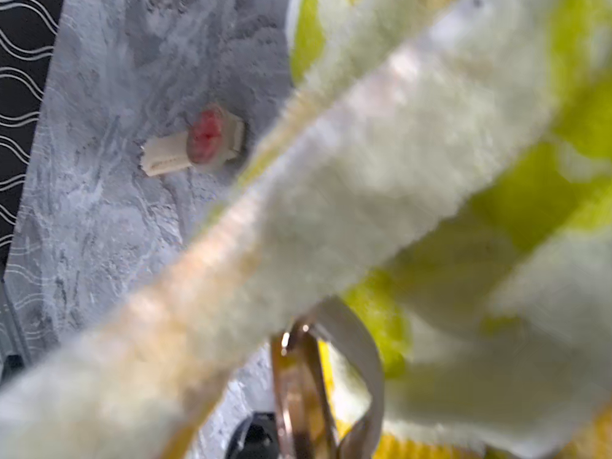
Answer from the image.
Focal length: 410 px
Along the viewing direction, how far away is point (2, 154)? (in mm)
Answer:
Roughly 577 millimeters.
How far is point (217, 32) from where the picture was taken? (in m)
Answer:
Roughly 0.246 meters.
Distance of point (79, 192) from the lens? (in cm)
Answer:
Depth: 38.6 centimeters.
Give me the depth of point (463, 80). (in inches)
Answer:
I'd estimate 2.4 inches.
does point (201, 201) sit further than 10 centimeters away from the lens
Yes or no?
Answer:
Yes.
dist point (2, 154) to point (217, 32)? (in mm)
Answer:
About 480 millimeters, straight-line.
